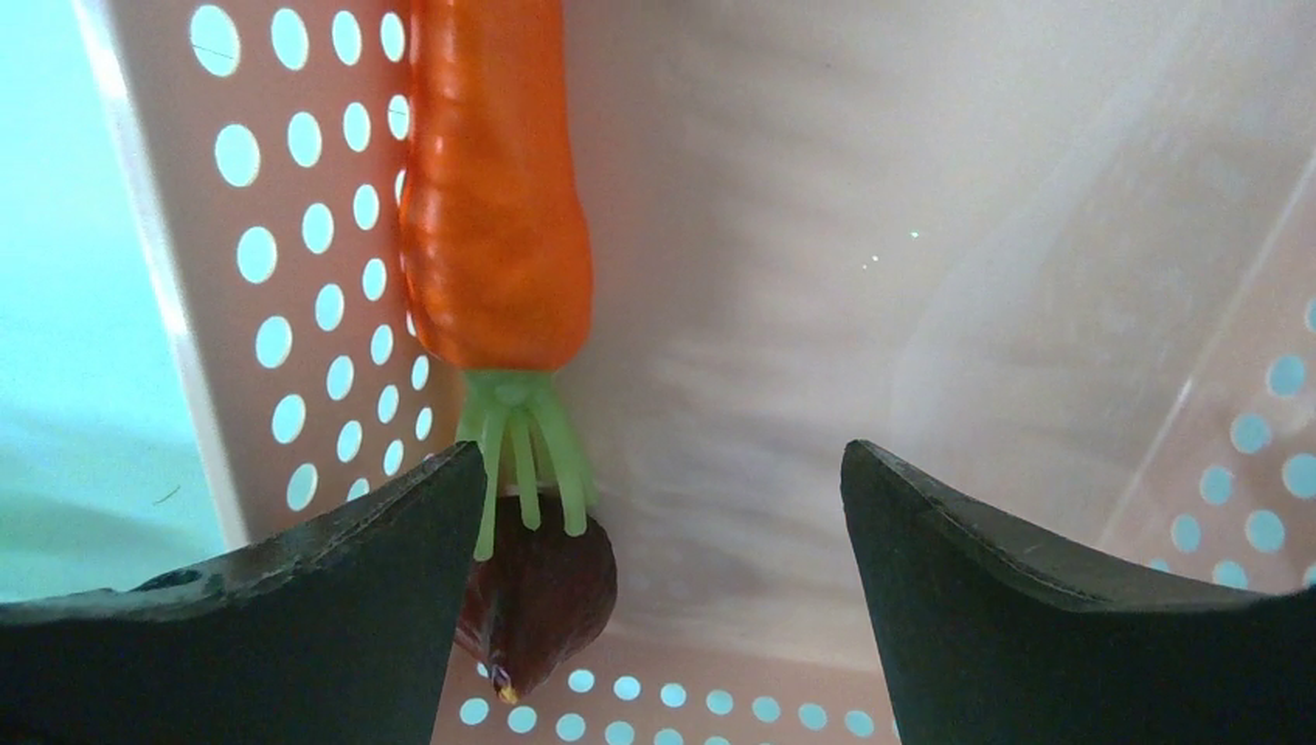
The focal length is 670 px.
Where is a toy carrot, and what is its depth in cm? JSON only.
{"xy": [495, 236], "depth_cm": 12.8}
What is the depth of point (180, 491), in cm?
22.2
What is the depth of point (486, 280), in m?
0.13
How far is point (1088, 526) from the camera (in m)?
0.19
